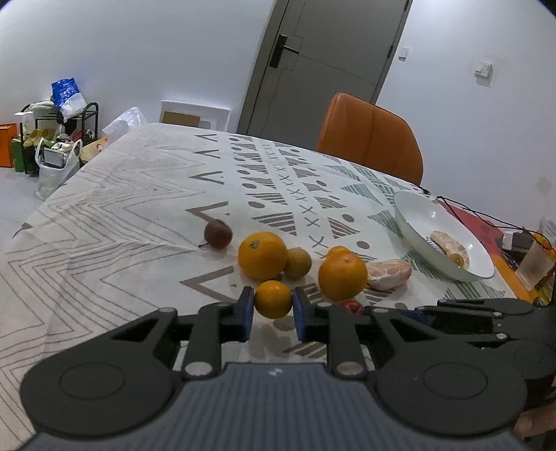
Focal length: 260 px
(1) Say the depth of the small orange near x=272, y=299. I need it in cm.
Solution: Relative to the camera, the small orange near x=272, y=299 sits at a depth of 14.3 cm.
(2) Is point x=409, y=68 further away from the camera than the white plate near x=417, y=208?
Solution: Yes
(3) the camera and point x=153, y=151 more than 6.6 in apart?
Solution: Yes
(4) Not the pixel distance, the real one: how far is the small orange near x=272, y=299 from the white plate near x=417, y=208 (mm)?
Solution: A straight line from the small orange near x=272, y=299 to the white plate near x=417, y=208 would be 355 mm long.
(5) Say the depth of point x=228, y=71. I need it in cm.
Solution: Point x=228, y=71 appears at a camera distance of 135.8 cm.
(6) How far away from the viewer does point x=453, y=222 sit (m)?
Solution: The distance from the camera to point x=453, y=222 is 0.387 m.
